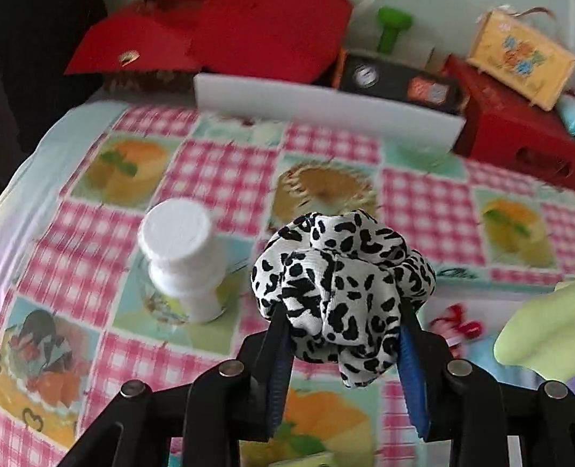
How far would I have to move to get from the black-and-white spotted scrunchie at (343, 278) to the checked tablecloth at (428, 214) in a straight line?
Answer: 11.4 inches
what's the gap in depth from the white bottle at (184, 262) to the checked tablecloth at (428, 214)
Answer: 6.1 inches
need distance the white bottle at (184, 262) to the spot at pixel (166, 402)
Answer: 5.0 inches
the depth at the spot at pixel (444, 145)?
Answer: 17.7 inches
